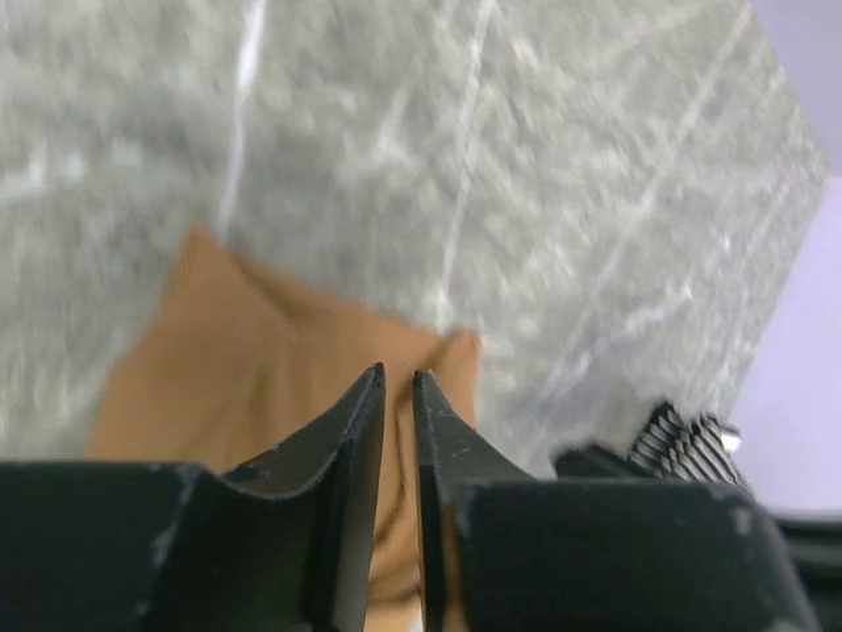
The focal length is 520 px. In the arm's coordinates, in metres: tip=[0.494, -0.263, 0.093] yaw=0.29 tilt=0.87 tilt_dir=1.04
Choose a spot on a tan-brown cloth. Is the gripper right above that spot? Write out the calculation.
Tan-brown cloth: pixel (250, 368)
Where the gripper would land: (287, 318)
Gap right in the image ≈ -0.016 m
Gap up in the image ≈ -0.016 m
Image right, in the arm's axes = (cos(yaw), sin(yaw)) = (cos(0.29), sin(0.29)) = (0.958, 0.286)
Image up, in the arm's axes = (-sin(yaw), cos(yaw)) = (-0.286, 0.958)
Move = gap right × image right + gap up × image up = -0.016 × (0.958, 0.286) + (-0.016) × (-0.286, 0.958) = (-0.011, -0.020) m
Target = tip + move = (0.494, -0.263) + (-0.011, -0.020) = (0.483, -0.283) m
Length of the move = √((-0.011)² + (-0.020)²) = 0.023 m
Lined up (within 0.02 m)? 0.023 ≥ 0.02, so no
